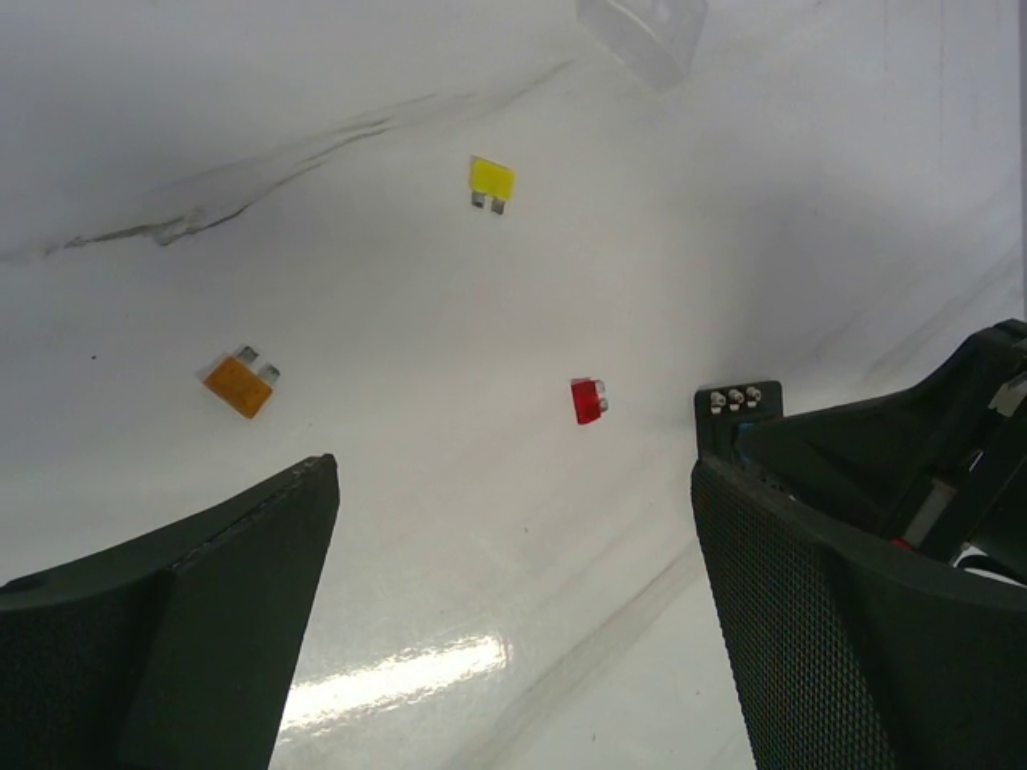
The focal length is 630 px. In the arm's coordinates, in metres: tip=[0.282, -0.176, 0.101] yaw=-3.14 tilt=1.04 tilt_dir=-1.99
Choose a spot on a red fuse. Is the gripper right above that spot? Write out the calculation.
Red fuse: pixel (586, 392)
Spot straight below the gripper: (347, 443)
Error right in the picture ≈ 0.111 m
Error up in the picture ≈ 0.020 m
Picture right, in the arm's axes = (cos(yaw), sin(yaw)) = (cos(-3.14), sin(-3.14)) = (-1.000, -0.002)
Picture up, in the arm's axes = (-sin(yaw), cos(yaw)) = (0.002, -1.000)
Move = error right * picture right + error up * picture up = 0.111 * (-1.000, -0.002) + 0.020 * (0.002, -1.000) = (-0.111, -0.020) m
Target = tip + move = (0.282, -0.176) + (-0.111, -0.020) = (0.171, -0.196) m
Distance to move = sqrt((-0.111)^2 + (-0.020)^2) = 0.113 m
Lined up (within 0.02 m)? 0.113 >= 0.02, so no
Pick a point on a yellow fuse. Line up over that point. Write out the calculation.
Yellow fuse: pixel (493, 180)
Spot straight below the gripper: (347, 443)
Error right in the picture ≈ 0.061 m
Error up in the picture ≈ 0.108 m
Picture right, in the arm's axes = (cos(yaw), sin(yaw)) = (cos(-3.14), sin(-3.14)) = (-1.000, -0.002)
Picture up, in the arm's axes = (-sin(yaw), cos(yaw)) = (0.002, -1.000)
Move = error right * picture right + error up * picture up = 0.061 * (-1.000, -0.002) + 0.108 * (0.002, -1.000) = (-0.061, -0.108) m
Target = tip + move = (0.282, -0.176) + (-0.061, -0.108) = (0.221, -0.284) m
Distance to move = sqrt((-0.061)^2 + (-0.108)^2) = 0.124 m
Lined up before the move (within 0.02 m)? 0.124 >= 0.02, so no
